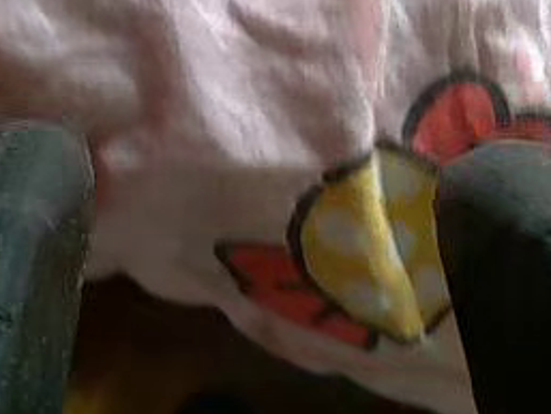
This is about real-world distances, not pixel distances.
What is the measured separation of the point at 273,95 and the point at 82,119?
53 mm

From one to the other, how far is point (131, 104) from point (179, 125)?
14mm

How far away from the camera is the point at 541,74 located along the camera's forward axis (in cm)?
23.7

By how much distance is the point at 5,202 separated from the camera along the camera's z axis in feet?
0.249

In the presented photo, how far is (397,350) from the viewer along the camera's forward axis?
11.15 inches

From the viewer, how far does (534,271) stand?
0.077 metres

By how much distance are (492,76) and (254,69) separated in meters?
0.065

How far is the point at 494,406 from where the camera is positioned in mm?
89

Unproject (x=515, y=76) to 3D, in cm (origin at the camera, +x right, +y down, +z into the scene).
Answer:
(6.4, -3.6, 23.7)

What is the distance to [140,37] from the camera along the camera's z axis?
0.228 meters

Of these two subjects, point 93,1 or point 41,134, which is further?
point 93,1

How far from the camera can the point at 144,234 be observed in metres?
0.262

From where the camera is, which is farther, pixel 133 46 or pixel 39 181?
pixel 133 46

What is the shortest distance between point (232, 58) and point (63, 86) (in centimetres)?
4.7

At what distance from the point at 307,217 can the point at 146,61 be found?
0.064 metres

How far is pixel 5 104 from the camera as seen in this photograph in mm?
236

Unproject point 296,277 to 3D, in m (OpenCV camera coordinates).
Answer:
(0.005, 0.021, 0.264)

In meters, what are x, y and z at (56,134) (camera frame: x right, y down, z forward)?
(-0.026, -0.009, 0.098)

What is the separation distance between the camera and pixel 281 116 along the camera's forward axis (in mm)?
235

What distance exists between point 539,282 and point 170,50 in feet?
0.551

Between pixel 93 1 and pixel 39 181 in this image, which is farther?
pixel 93 1
